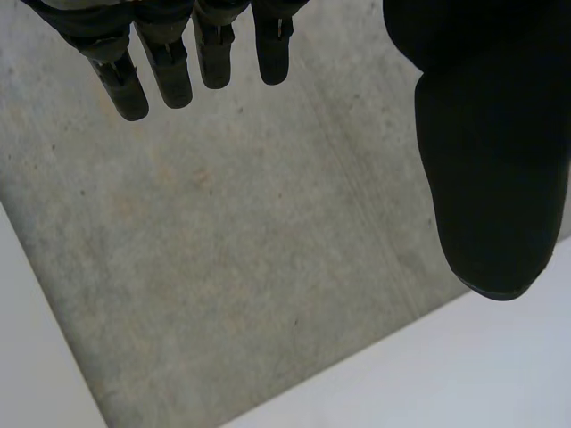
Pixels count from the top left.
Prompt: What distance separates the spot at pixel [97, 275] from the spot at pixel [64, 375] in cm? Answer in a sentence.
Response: Between the spot at pixel [97, 275] and the spot at pixel [64, 375], the distance is 15.9 cm.

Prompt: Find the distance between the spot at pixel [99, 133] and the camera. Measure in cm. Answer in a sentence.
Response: Looking through the camera, the spot at pixel [99, 133] is about 61.0 cm away.

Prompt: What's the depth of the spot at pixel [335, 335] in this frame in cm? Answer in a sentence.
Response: The scene depth at the spot at pixel [335, 335] is 63.1 cm.

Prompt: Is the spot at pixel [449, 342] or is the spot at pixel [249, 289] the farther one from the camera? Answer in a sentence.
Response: Between the spot at pixel [449, 342] and the spot at pixel [249, 289], the object deeper in the scene is the spot at pixel [249, 289].

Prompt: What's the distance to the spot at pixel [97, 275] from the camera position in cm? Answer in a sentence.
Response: In this image, the depth of the spot at pixel [97, 275] is roughly 59.8 cm.

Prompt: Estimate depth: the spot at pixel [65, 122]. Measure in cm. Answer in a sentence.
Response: The camera is separated from the spot at pixel [65, 122] by 60.5 cm.

